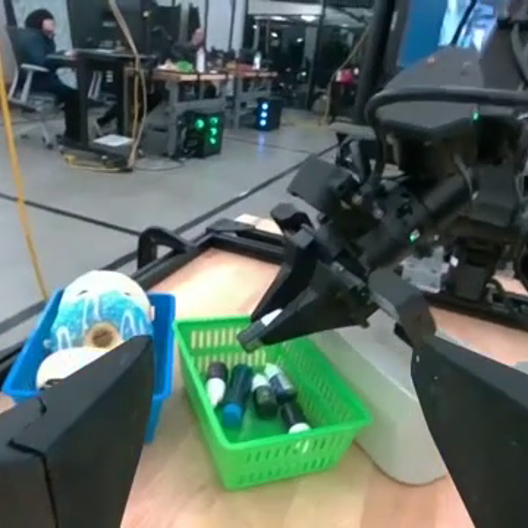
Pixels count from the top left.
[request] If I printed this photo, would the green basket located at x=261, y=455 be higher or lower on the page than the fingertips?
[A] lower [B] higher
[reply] A
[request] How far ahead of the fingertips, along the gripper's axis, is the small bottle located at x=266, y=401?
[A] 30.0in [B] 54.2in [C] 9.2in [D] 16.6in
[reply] C
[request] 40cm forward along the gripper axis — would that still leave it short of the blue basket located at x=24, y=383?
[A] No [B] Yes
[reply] A
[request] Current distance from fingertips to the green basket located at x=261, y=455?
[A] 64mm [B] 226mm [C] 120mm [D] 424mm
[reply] B
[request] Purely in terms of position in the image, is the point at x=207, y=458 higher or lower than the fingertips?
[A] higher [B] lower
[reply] B
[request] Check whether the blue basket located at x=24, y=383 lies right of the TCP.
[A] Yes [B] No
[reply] B
